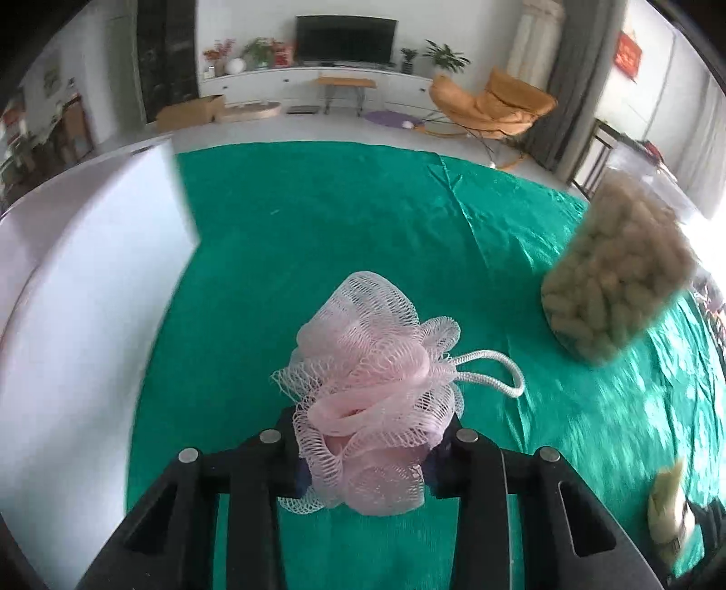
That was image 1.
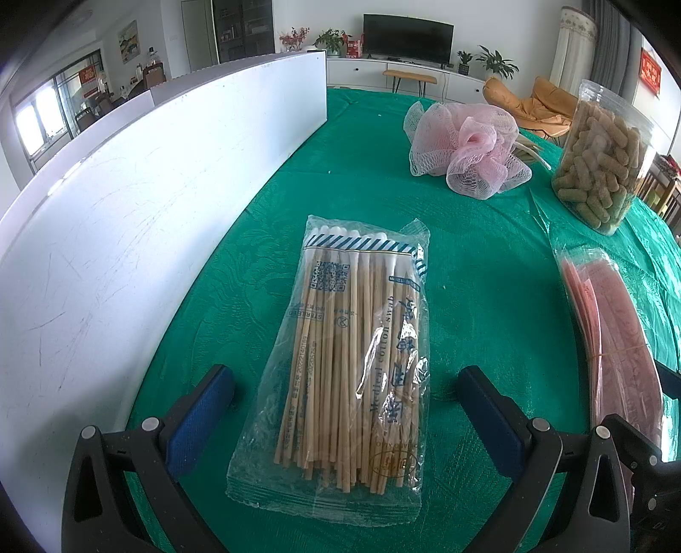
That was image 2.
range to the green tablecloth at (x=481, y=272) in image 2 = 13.4 cm.
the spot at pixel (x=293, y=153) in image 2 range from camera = 21.8 cm.
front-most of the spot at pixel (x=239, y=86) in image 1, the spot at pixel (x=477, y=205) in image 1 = The spot at pixel (x=477, y=205) in image 1.
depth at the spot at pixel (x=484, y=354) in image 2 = 10.8 cm.
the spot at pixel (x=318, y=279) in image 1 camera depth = 18.8 cm.
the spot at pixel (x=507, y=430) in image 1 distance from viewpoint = 14.1 cm.
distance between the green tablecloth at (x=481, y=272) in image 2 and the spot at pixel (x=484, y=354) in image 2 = 4.9 cm.
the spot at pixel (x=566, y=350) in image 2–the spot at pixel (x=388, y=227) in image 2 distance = 13.0 cm.
